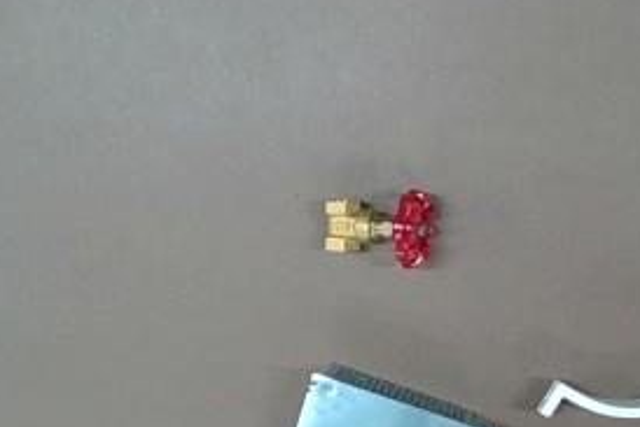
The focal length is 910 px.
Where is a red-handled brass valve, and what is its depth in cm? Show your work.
Position in the image: (353, 225)
Endpoints: (328, 228), (437, 228)
Apparent size = 437 - 328 = 109 px
True size ≈ 7.4 cm
Depth = focal length · true size / apparent size = 910 · 7.4 / 109 = 61.8 cm
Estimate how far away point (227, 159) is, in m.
0.628
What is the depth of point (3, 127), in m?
0.635
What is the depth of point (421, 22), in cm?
60.1
